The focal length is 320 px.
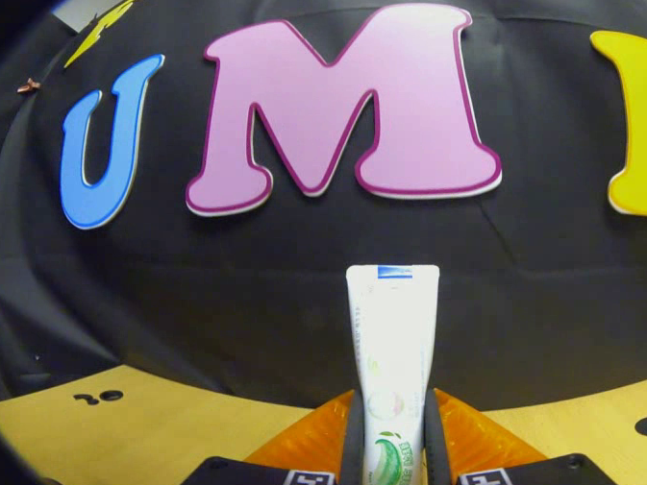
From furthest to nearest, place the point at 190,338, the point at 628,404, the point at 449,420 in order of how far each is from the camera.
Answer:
the point at 190,338 > the point at 628,404 > the point at 449,420

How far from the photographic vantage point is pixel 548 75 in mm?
245

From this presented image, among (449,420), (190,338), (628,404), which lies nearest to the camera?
(449,420)

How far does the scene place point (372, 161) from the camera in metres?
0.311

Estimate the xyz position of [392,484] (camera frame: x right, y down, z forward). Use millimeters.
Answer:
(23, 124, 96)

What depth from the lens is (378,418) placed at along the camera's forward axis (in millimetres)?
109

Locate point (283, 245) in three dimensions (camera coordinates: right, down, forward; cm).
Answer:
(-4.7, 0.4, 35.6)

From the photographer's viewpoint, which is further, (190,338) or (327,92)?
(190,338)

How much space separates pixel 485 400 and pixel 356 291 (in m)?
0.361

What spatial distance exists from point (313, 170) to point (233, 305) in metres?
0.226

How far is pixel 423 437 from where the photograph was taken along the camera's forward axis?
0.337 feet

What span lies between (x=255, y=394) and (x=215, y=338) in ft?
0.420

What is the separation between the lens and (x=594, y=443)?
0.173 meters

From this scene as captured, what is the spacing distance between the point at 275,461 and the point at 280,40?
17.72 inches

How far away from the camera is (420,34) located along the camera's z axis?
0.280m

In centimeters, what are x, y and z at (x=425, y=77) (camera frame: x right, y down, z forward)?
(10.1, -21.2, 28.5)

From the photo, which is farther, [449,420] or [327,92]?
[327,92]

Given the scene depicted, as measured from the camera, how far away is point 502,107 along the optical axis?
26.9 cm

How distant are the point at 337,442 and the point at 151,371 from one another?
2.061 feet

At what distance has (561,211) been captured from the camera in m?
0.264

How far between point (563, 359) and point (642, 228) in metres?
0.224

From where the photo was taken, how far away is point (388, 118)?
0.985 feet

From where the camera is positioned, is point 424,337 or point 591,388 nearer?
point 424,337
